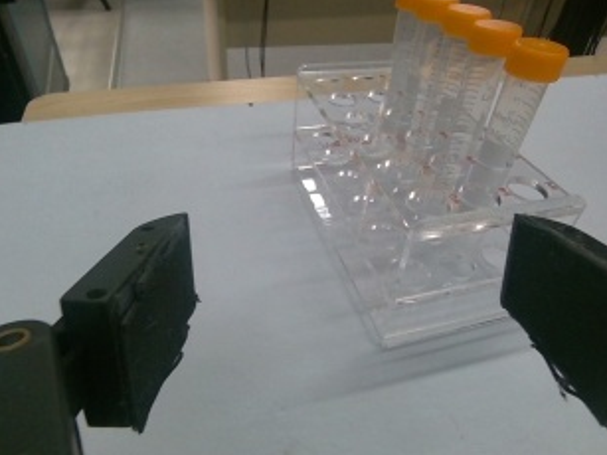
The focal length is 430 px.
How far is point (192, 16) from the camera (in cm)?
279.9
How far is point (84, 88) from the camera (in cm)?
191.4
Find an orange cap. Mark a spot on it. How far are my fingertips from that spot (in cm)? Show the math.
Where the fingertips would meet: at (343, 258), depth ≈ 11.2 cm
Orange cap: at (538, 56), depth ≈ 15.9 cm
Ahead = object depth - fingertip depth = 15.9 - 11.2 = 4.7 cm
Right of the fingertips ≈ 7.8 cm
Down from the fingertips ≈ -7.3 cm
Total distance = √(ahead² + right² + down²) = √(4.7² + 7.8² + (-7.3)²) = 11.7 cm
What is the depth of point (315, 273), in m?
0.232
